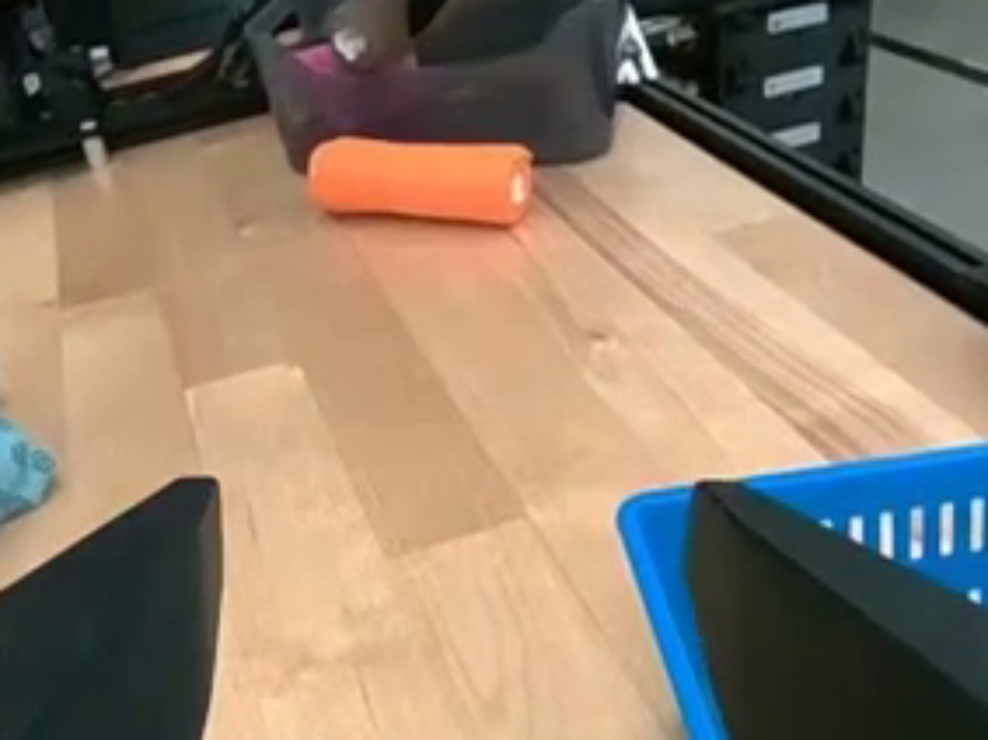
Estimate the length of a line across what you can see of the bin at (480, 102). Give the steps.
True span ≈ 19.5 cm
Edges: (260, 67), (616, 58)
Span in pixels = √((616 - 260)² + (67 - 58)²) = 356 px
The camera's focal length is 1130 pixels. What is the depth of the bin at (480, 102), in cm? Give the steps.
Distance = focal length × true span / span in pixels = 1130 × 19.5 / 356 = 61.9 cm
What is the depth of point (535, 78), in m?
0.581
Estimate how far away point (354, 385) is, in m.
0.473
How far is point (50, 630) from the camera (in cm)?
7.2
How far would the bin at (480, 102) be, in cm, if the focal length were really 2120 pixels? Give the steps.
Distance = focal length × true span / span in pixels = 2120 × 19.5 / 356 = 116.1 cm
